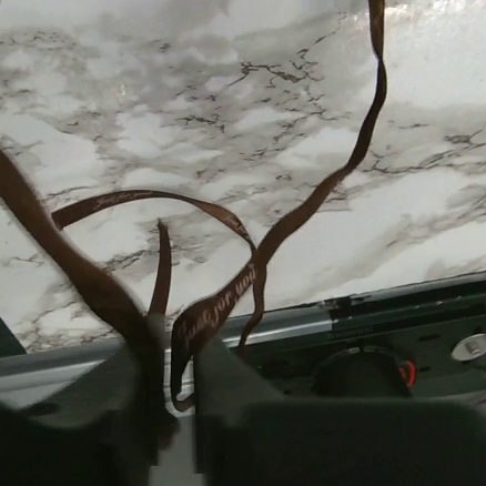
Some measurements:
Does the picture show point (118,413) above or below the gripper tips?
Below.
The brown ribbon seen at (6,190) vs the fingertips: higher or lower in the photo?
Higher.
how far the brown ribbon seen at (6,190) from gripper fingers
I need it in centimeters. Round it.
13 cm.
